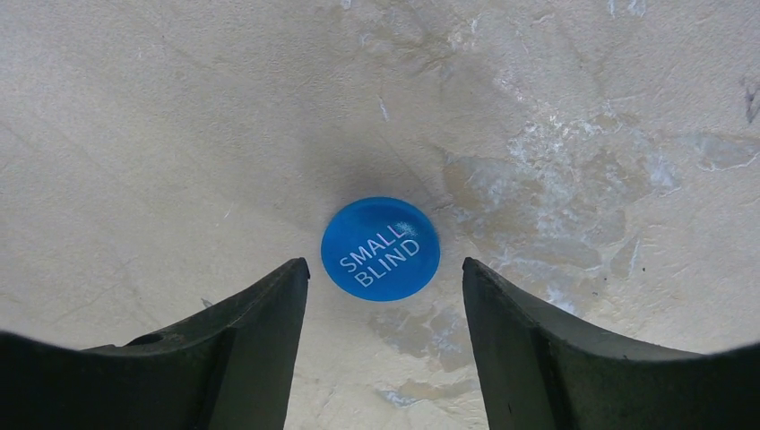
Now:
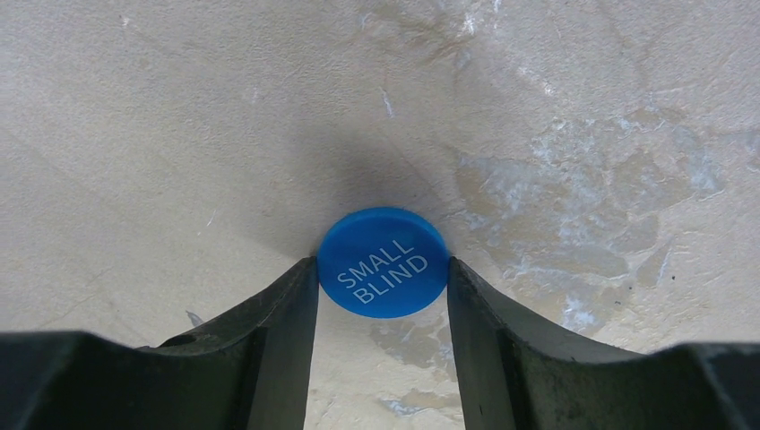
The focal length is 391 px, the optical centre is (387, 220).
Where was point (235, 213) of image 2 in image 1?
[250, 206]
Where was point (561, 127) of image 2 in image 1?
[533, 130]
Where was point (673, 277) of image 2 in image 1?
[643, 268]
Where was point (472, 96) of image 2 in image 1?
[455, 103]
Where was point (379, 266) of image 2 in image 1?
[377, 250]
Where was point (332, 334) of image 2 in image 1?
[333, 322]
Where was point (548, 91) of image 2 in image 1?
[520, 99]
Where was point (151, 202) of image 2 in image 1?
[177, 196]
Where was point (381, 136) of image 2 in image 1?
[378, 137]
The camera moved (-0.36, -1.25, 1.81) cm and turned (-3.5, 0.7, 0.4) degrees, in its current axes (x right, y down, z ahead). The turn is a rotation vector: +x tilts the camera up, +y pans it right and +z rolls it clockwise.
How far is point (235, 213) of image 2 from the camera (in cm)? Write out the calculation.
In image 1: (250, 206)
Lens distortion: small
Without the rotation = (250, 206) rotated by (3.5, -0.7, -0.4) degrees = (244, 183)
Shift in y = 183 − 213 = -30 px
Pixels from centre = 183 − 220 = -37 px
Depth = (focal length × move down − pixels from centre × move ahead) / shift = (391 × (-1.25) − (-37) × 1.81) / (-30) = (-488.75 − (-66.97)) / (-30) = -421.78 / (-30) = 14.1 cm
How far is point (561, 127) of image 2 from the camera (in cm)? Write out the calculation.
In image 1: (533, 130)
Lens distortion: small
Without the rotation = (533, 130) rotated by (3.5, -0.7, -0.4) degrees = (529, 104)
Shift in x = 529 − 561 = -32 px
Pixels from centre = 529 − 387 = 142 px
Depth = (focal length × move right − pixels from centre × move ahead) / shift = (391 × (-0.36) − 142 × 1.81) / (-32) = (-140.76 − 257.02) / (-32) = -397.78 / (-32) = 12.4 cm
